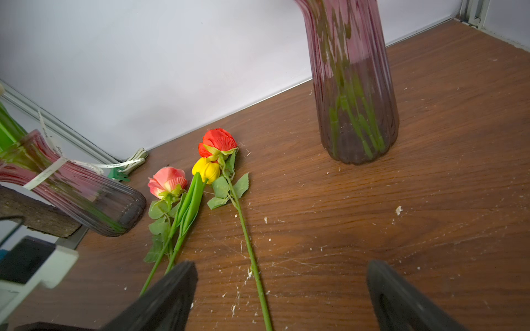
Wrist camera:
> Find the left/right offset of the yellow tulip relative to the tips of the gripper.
left 5.0 inches
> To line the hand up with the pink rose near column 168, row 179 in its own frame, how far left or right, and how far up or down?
left 8.6 inches and down 4.5 inches
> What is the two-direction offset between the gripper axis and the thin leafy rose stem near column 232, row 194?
left 2.7 inches and down 4.0 inches
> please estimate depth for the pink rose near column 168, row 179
~15.5 inches
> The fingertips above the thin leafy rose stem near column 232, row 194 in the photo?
no
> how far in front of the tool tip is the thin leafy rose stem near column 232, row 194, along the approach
~8.2 inches
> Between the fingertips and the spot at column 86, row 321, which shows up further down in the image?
the spot at column 86, row 321
